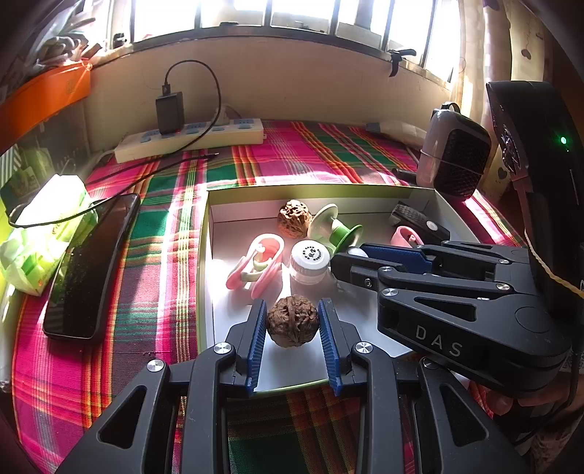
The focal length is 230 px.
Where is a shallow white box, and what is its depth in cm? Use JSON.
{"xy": [238, 214], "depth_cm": 18.5}
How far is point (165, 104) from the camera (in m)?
0.25
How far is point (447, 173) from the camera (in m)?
0.24
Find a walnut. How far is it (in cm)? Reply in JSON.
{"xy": [292, 323], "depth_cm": 10.5}
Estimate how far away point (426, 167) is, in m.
0.26
